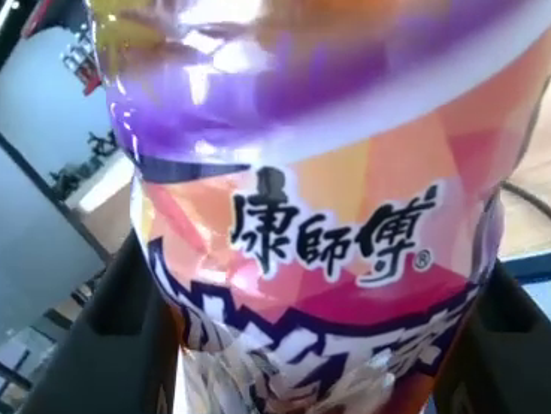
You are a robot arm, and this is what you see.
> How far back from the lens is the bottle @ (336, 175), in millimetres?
Roughly 60 mm.
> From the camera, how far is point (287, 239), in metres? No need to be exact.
About 0.06 m.
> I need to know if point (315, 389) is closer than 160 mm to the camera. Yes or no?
yes
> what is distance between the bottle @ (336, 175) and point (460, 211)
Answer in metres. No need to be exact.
I get 0.02 m.
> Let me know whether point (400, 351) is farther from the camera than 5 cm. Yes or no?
yes
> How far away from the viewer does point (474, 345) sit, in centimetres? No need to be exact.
I'd say 8 cm.
